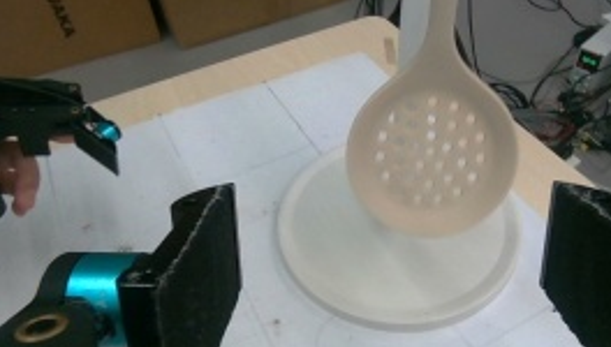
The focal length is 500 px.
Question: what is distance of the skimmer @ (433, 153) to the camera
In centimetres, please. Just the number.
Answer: 31.2

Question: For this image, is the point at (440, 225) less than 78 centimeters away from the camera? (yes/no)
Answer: Yes

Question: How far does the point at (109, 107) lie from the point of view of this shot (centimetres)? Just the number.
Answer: 63.0

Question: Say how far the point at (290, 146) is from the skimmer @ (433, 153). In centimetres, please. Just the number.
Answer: 23.5

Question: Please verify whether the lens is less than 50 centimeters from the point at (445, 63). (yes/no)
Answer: Yes

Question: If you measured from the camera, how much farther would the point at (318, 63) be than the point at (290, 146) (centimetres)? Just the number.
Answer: 13.5

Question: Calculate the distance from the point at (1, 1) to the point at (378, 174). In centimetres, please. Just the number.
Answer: 178.0

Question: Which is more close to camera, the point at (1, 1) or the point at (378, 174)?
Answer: point at (378, 174)

